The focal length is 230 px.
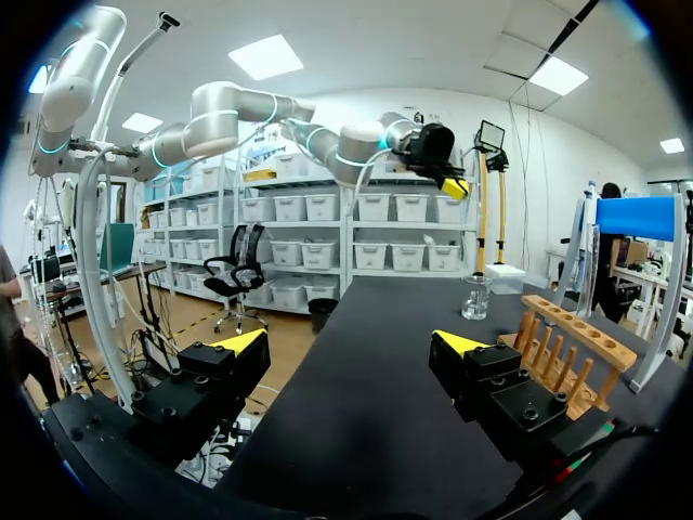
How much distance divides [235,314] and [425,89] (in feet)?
10.780

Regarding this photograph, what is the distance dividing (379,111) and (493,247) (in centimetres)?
200.4

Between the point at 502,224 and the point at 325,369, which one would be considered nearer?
the point at 325,369

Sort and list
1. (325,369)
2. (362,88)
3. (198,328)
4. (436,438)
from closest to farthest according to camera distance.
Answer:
1. (436,438)
2. (325,369)
3. (198,328)
4. (362,88)

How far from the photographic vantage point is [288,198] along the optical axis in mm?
2013

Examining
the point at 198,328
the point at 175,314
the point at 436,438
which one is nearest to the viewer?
the point at 436,438

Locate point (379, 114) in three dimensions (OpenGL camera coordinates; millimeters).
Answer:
(325, 1591, -2264)

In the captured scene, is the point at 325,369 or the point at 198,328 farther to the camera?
the point at 198,328

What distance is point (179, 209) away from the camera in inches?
91.37

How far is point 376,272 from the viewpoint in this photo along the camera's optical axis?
1.980 m

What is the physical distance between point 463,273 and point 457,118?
1775 millimetres

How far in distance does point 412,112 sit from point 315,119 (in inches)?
44.87

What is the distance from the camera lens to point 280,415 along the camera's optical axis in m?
0.187

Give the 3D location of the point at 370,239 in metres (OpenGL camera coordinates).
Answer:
(0.198, 0.134, -2.296)

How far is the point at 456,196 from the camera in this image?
1.130ft

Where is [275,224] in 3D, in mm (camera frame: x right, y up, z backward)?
(-707, 266, -2050)

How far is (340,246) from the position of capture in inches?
78.98

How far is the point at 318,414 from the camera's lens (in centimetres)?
19.5

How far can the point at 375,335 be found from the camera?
0.383 metres

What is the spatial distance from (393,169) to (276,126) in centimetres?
163.8

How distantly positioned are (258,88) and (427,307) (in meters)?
2.974

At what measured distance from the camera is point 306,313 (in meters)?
2.100

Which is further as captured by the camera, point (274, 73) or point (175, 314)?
point (175, 314)
